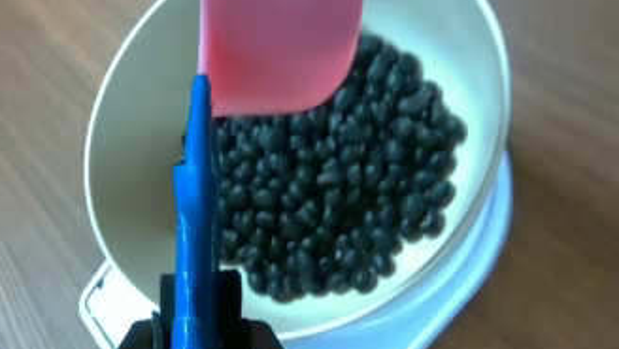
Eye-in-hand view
(1) I wonder if the surface at [580, 46] is further away from the camera than the surface at [319, 8]. (Y/N)
Solution: Y
(2) Camera distance of the surface at [397, 270]?
Solution: 25.6 cm
(3) Tell which is farther away: the surface at [97, 246] or the surface at [482, 129].
Solution: the surface at [97, 246]
(4) How far is the surface at [572, 332] from me, looking through this camera?
Solution: 26.5 cm
(5) Judging from the image, how far is the surface at [580, 46] from the surface at [482, 129]?
Solution: 9.0 cm
(6) What's the straight distance from the surface at [97, 246] over to the surface at [397, 270]?
Solution: 19.7 cm
